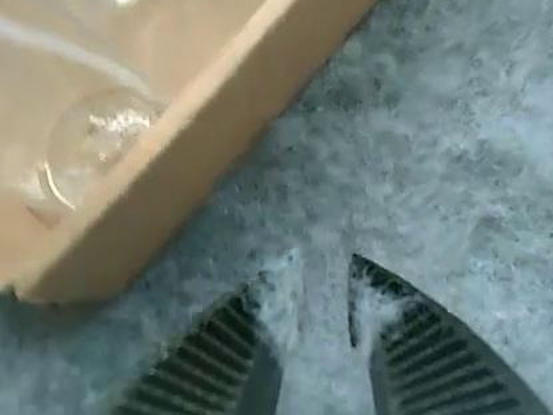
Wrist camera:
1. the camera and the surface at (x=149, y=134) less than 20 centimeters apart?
Yes.
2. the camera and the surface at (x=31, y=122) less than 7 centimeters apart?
No.
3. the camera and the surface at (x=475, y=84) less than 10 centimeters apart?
No.
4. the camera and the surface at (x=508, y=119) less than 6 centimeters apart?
No.
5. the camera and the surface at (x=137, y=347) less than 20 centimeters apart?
Yes.
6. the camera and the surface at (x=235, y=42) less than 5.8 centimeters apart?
No.
